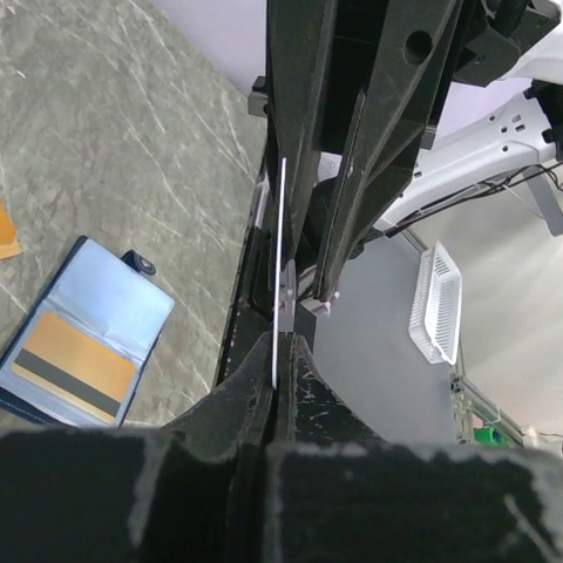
left or right of the gripper, the orange-gold card at (x=63, y=360)? Tell me briefly.
Answer:
Left, judging by the image.
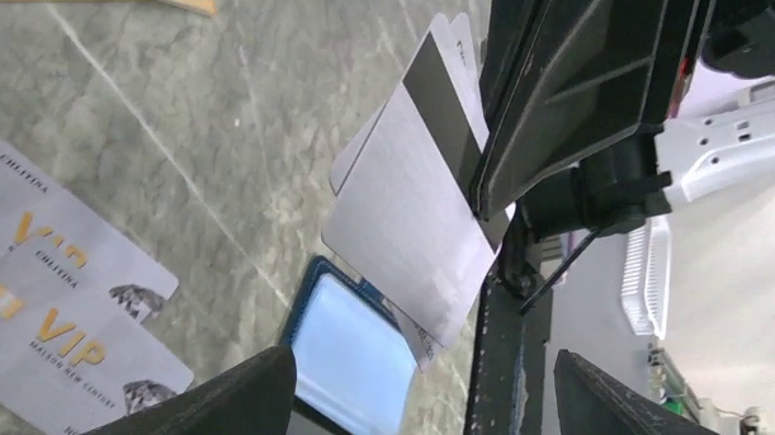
left or right of the gripper, the silver-white rectangular card at (x=33, y=336)? Tell me briefly.
Answer:
Left, judging by the image.
